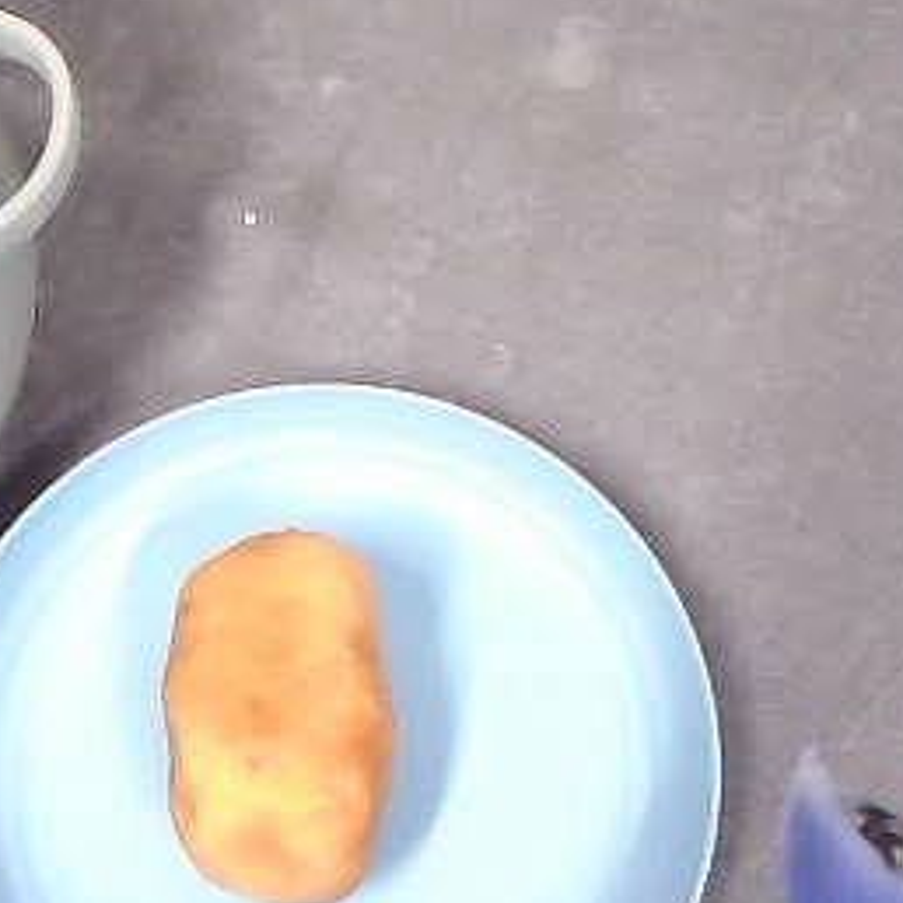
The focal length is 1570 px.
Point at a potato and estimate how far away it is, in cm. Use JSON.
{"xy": [274, 687], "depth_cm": 36.8}
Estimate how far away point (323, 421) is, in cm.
43.8
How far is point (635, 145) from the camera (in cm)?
48.5
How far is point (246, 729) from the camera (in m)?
0.364
